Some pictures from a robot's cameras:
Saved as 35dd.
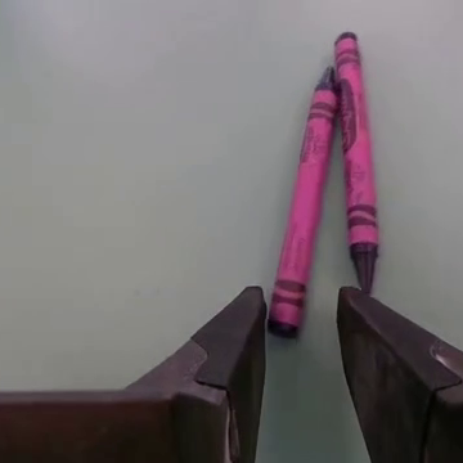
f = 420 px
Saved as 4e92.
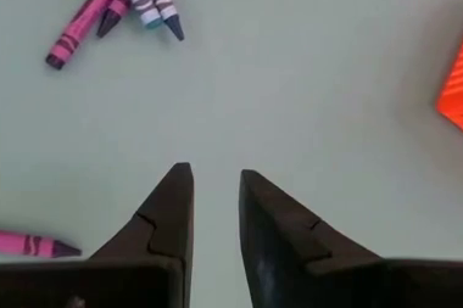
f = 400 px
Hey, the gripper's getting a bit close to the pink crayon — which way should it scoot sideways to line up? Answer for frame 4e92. Left.
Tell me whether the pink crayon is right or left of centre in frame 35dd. Right.
